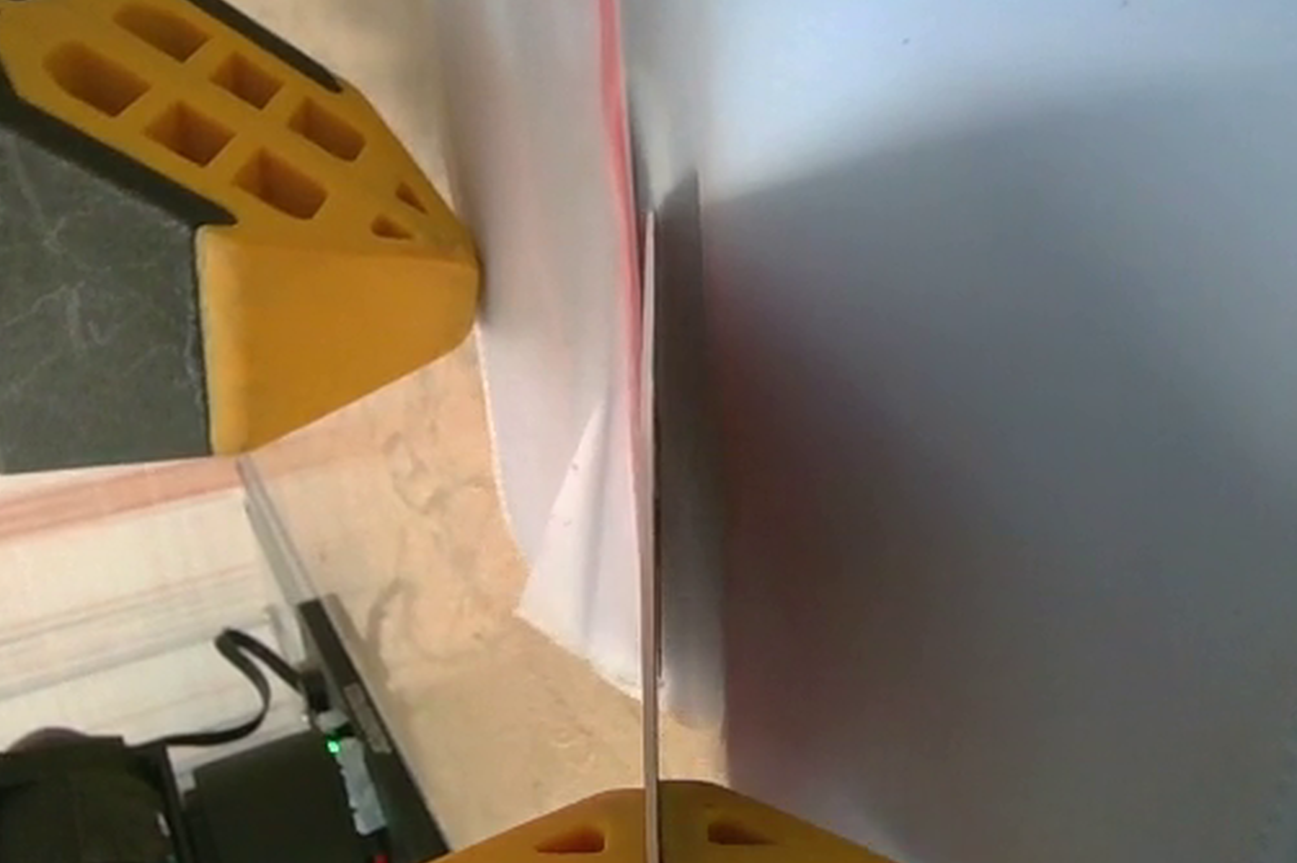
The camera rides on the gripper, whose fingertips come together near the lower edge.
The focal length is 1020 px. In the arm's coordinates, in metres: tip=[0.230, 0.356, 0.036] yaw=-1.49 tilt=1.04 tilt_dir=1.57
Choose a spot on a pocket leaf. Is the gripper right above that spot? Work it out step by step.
Pocket leaf: at (998, 370)
Where the gripper would land: (875, 745)
Offset right in the picture ≈ 0.011 m
Offset up in the picture ≈ 0.043 m
Picture right, in the arm's axes = (cos(yaw), sin(yaw)) = (cos(-1.49), sin(-1.49)) = (0.081, -0.997)
Picture up, in the arm's axes = (-sin(yaw), cos(yaw)) = (0.997, 0.081)
Move = offset right · picture right + offset up · picture up = 0.011 · (0.081, -0.997) + 0.043 · (0.997, 0.081) = (0.044, -0.007) m
Target = tip + move = (0.230, 0.356) + (0.044, -0.007) = (0.274, 0.349) m
Length of the move = √(0.044² + (-0.007)²) = 0.045 m
Lined up (within 0.02 m)? 0.045 ≥ 0.02, so no
